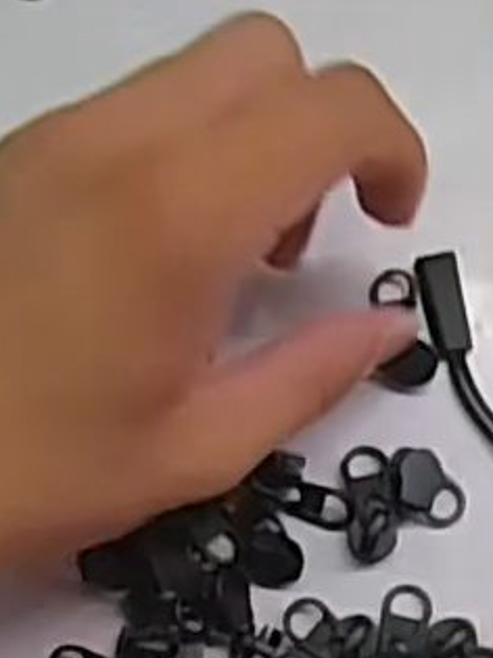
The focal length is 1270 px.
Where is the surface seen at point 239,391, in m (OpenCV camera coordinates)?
(-0.001, 0.012, 0.238)

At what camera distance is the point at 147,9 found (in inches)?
12.49

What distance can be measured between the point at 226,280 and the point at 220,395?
0.026 metres

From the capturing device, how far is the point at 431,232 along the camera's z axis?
0.972ft

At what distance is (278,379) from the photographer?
24.4 centimetres

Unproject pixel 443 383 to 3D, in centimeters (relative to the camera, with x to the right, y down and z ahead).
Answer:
(4.5, 1.2, 28.8)

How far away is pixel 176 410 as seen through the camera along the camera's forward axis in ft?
0.749

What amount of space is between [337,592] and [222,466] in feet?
0.178

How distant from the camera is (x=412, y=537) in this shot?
0.279 m

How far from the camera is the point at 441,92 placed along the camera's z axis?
307mm

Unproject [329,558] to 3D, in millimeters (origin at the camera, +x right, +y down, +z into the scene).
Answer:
(18, 51, 278)

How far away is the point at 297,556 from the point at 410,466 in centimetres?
3.2

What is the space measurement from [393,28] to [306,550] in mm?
128

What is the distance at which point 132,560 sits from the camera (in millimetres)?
278

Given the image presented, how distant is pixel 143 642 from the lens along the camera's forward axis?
27.1 cm

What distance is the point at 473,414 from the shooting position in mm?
286
